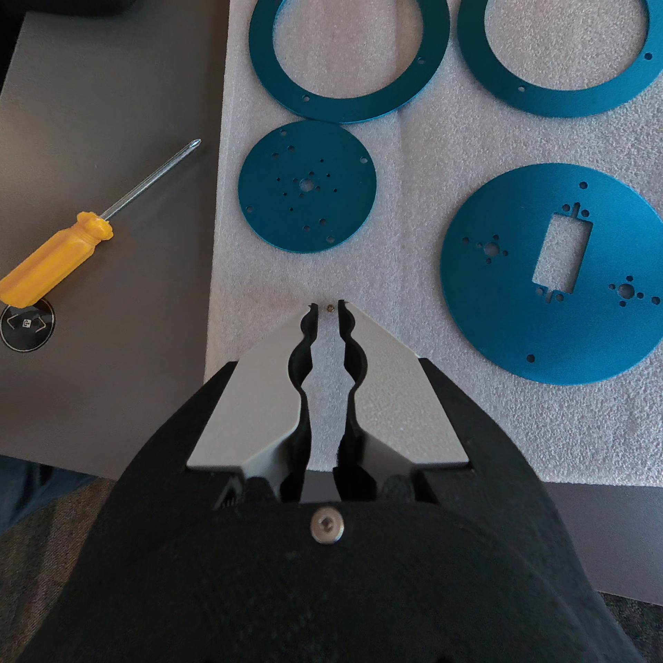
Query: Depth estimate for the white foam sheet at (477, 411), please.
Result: The depth is 3.0in.
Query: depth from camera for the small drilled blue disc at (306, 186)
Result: Close to 6.4in.
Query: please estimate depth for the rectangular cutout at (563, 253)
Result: Its depth is about 5.9in.
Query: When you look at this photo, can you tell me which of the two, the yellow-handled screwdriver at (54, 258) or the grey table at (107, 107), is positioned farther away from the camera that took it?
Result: The grey table lies farther out.
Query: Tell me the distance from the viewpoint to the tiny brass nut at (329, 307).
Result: I'd estimate 6.1in.
